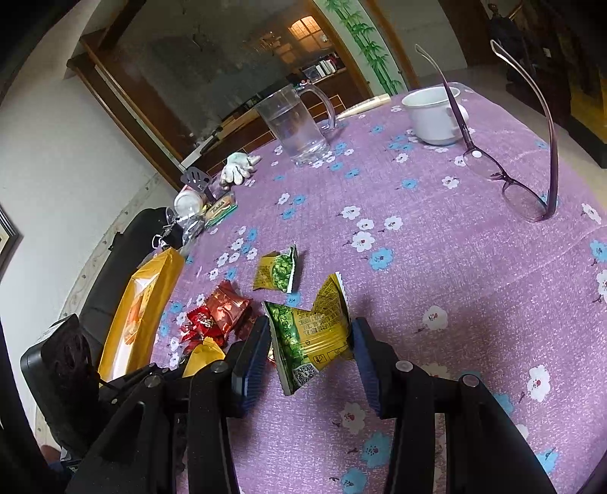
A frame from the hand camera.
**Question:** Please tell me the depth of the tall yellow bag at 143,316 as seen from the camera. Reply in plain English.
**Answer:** It's 0.295 metres away.

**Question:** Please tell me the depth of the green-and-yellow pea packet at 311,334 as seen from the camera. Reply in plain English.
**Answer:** It's 0.111 metres away.

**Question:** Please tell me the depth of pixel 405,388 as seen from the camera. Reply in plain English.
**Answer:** It's 0.066 metres away.

